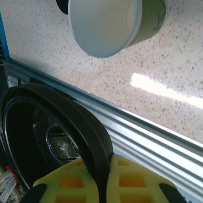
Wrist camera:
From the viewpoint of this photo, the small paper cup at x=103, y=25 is 8.8 in away.
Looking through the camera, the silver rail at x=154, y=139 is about 12.1 in away.
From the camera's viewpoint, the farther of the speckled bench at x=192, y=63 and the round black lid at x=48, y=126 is the speckled bench.
